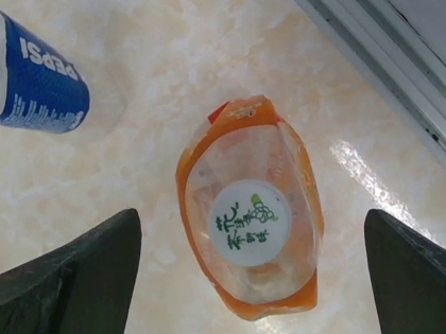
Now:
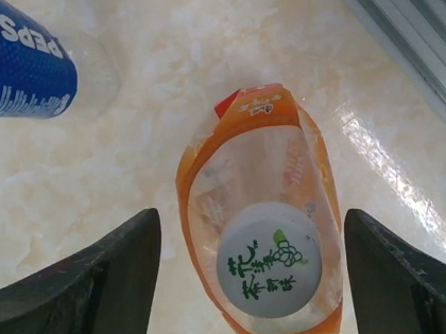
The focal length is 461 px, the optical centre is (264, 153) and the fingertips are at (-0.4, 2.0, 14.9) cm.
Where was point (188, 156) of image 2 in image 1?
[185, 155]
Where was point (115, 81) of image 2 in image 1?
[121, 103]
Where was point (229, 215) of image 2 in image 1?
[217, 192]
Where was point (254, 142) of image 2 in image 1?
[240, 142]
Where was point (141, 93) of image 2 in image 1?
[144, 114]
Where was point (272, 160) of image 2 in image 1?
[257, 159]
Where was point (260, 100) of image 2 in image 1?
[245, 107]
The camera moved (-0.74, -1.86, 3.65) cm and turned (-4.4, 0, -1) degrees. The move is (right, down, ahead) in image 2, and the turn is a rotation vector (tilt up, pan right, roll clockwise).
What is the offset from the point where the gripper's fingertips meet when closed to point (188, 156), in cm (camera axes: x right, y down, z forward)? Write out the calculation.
In image 1: (185, 155)
Lens distortion: small
With the camera's turn undone = (185, 155) rotated by (4.4, 0, 1) degrees = (185, 118)
Shift in y = 118 - 156 = -38 px
Pixels from centre = 118 - 153 = -35 px
Depth = (focal length * move down - pixels from centre * move ahead) / shift = (461 * (-1.86) - (-35) * 3.65) / (-38) = (-857.46 - (-127.75)) / (-38) = -729.71 / (-38) = 19.2 cm
Right of the camera = (x - centre x) * depth / focal length = (188 - 264) * 19.2 / 461 = -3.2 cm
Down from the camera = (y - centre y) * depth / focal length = (156 - 153) * 19.2 / 461 = 0.1 cm
Offset = (right, down, depth) - fingertips = (-3.2, 0.1, 19.2) - (-0.4, 2.0, 14.9) = (-2.8, -1.9, 4.3) cm
If I closed now, would that point be between the fingertips? no
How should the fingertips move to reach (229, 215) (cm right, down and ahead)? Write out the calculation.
In image 1: (217, 192)
Lens distortion: small
With the camera's turn undone = (217, 192) rotated by (4.4, 0, 1) degrees = (217, 156)
Shift in y = 156 - 215 = -59 px
Pixels from centre = 156 - 153 = 3 px
Depth = (focal length * move down - pixels from centre * move ahead) / shift = (461 * (-1.86) - 3 * 3.65) / (-59) = (-857.46 - 10.95) / (-59) = -868.41 / (-59) = 14.7 cm
Right of the camera = (x - centre x) * depth / focal length = (229 - 264) * 14.7 / 461 = -1.1 cm
Down from the camera = (y - centre y) * depth / focal length = (215 - 153) * 14.7 / 461 = 2.0 cm
Offset = (right, down, depth) - fingertips = (-1.1, 2.0, 14.7) - (-0.4, 2.0, 14.9) = (-0.7, 0.0, -0.2) cm
If I closed now, would that point be between the fingertips? yes
